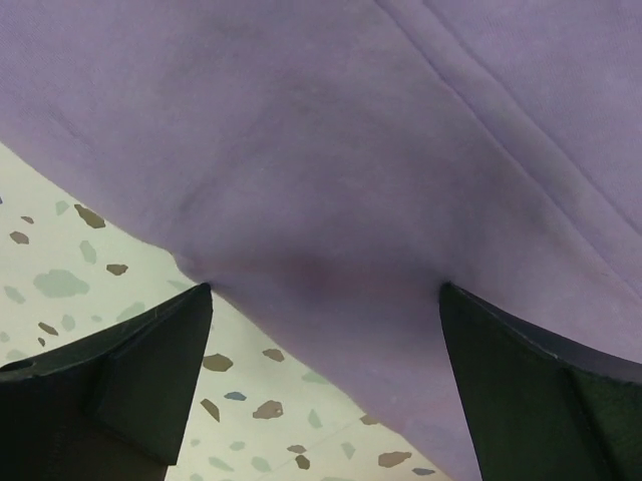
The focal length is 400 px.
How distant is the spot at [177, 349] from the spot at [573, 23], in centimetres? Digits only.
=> 14.1
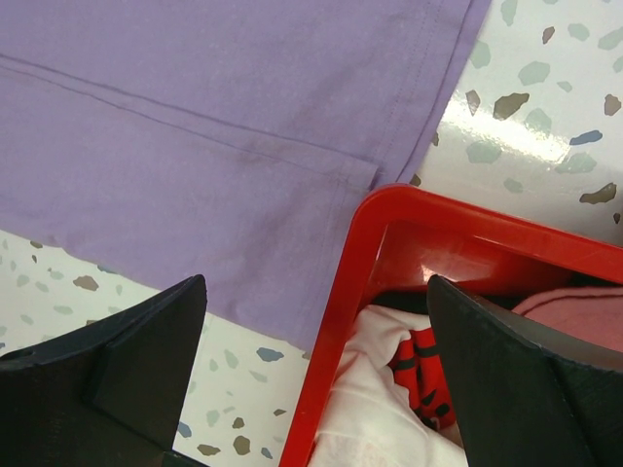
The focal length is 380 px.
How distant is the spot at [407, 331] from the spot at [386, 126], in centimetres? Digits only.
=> 12.4
